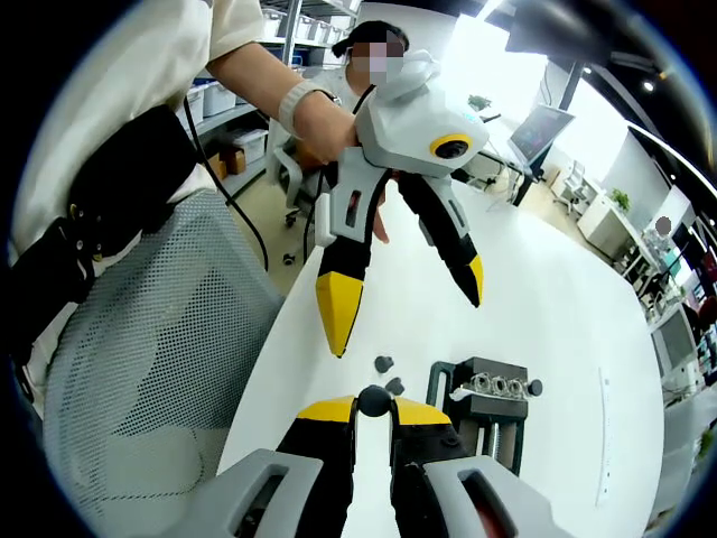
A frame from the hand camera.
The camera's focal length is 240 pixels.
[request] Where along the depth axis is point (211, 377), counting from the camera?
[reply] 7.7 in
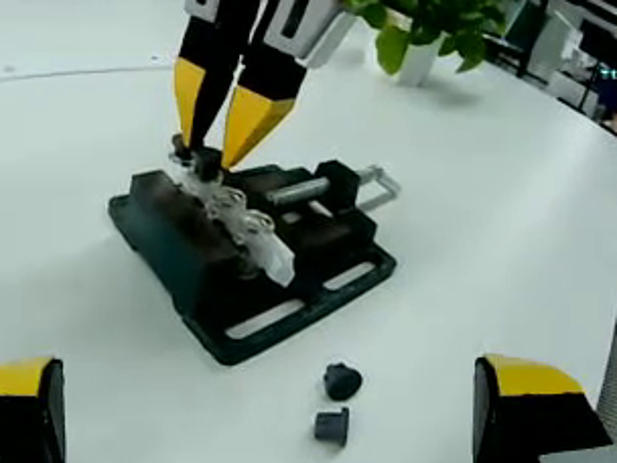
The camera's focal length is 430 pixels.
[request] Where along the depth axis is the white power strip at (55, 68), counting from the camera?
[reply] 16.3 in
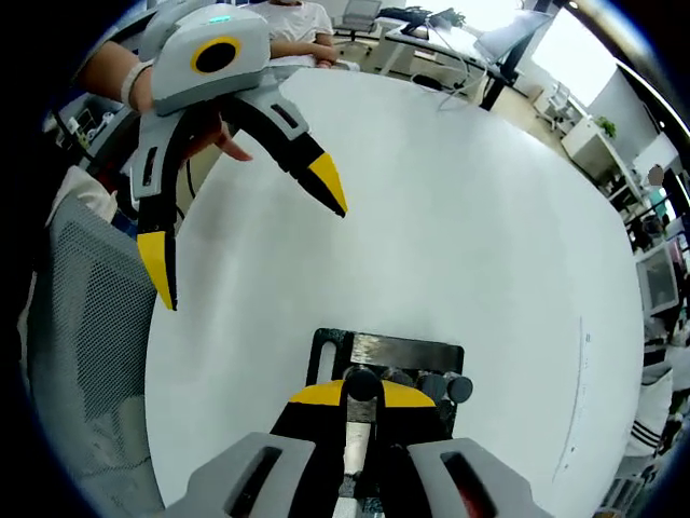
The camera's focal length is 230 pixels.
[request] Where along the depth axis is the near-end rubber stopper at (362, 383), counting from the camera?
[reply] 4.6 in
